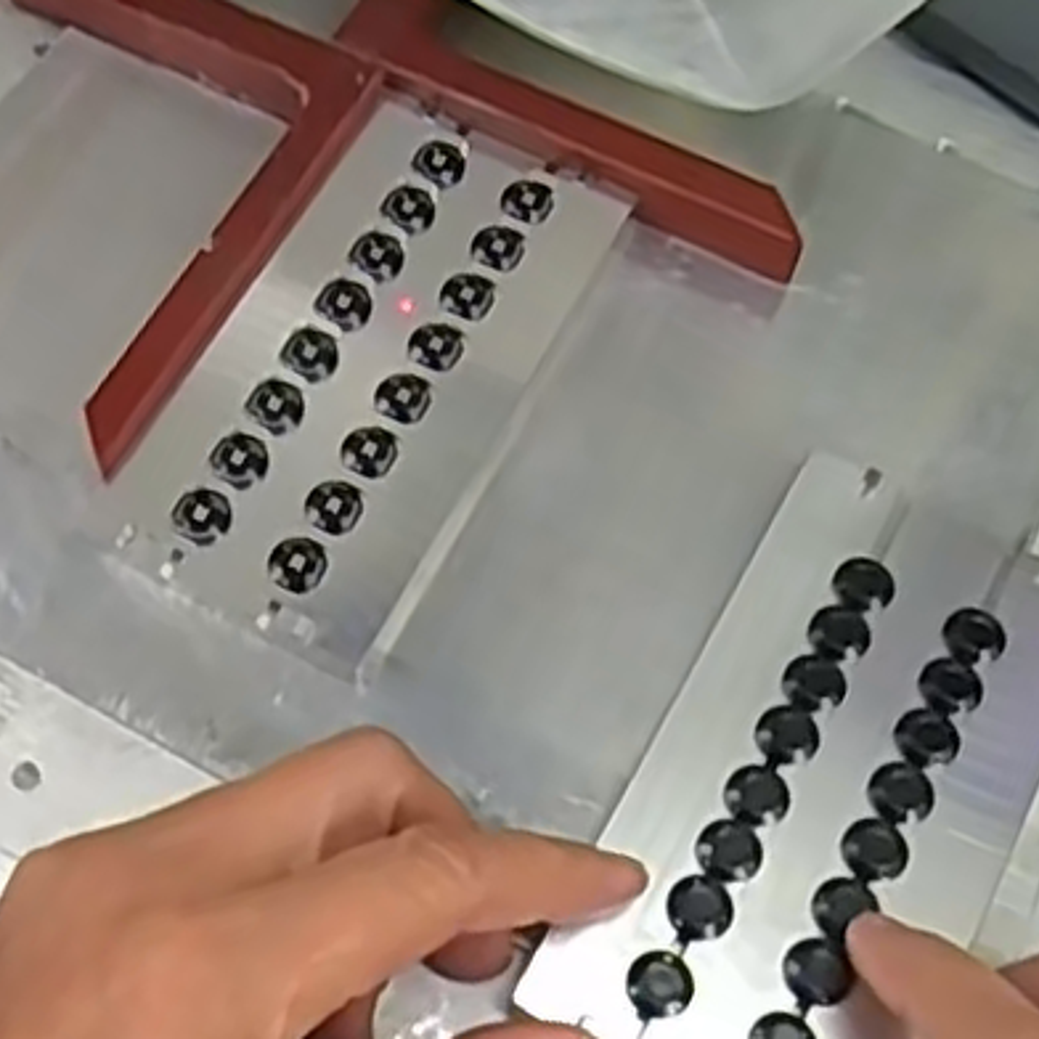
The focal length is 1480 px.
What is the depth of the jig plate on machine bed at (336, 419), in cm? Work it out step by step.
Edge pixels: (492, 147), (206, 605)
Real size ≈ 11.3 cm
Size in pixels = √((492 - 206)² + (605 - 147)²) = 540 px
Depth = focal length × real size / size in pixels = 1480 × 11.3 / 540 = 31.0 cm
